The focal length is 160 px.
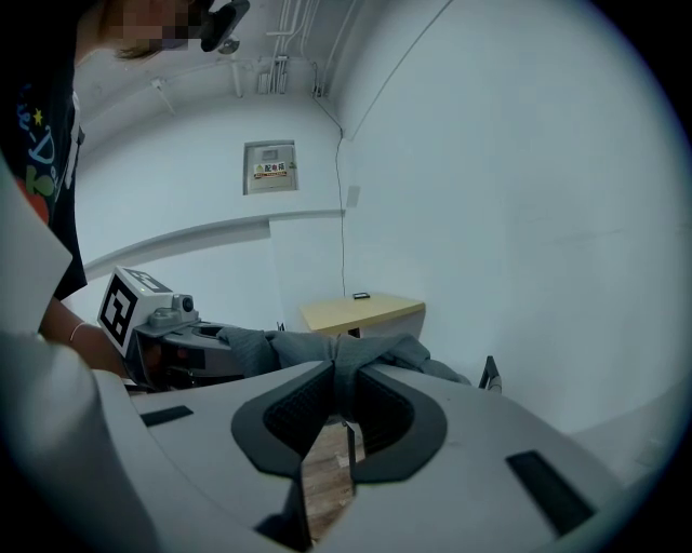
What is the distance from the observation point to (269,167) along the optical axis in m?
1.174

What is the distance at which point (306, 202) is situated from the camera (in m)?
1.259

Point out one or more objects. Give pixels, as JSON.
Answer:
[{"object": "chair armrest", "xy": [489, 373]}]

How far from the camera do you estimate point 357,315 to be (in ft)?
2.485

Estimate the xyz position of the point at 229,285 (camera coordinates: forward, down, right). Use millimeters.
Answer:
(1217, 43, -970)

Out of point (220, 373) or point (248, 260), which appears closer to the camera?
point (220, 373)

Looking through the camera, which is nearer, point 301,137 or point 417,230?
point 417,230

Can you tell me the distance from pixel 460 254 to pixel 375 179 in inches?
30.04

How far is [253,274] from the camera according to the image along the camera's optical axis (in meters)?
1.276

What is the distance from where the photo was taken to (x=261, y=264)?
4.229ft

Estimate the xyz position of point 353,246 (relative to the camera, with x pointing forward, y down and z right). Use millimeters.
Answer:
(1435, -302, 76)

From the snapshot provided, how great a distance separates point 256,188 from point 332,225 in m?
0.720

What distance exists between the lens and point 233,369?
0.345 feet

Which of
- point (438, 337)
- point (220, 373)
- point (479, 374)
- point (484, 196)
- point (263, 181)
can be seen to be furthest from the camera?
point (263, 181)

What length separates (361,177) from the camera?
1.147 m

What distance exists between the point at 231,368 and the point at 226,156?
1.730 m

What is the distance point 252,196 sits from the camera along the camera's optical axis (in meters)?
1.123

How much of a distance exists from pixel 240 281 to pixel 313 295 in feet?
2.080
